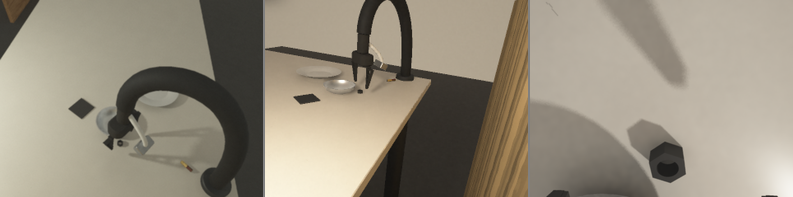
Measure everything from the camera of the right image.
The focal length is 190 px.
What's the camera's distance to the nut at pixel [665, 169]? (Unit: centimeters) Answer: around 11.5 cm
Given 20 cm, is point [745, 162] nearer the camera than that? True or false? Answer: true
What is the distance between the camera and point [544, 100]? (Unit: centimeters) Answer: around 10.4 cm
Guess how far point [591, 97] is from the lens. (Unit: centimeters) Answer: around 10.2 cm
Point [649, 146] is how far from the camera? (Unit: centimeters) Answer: around 11.4 cm
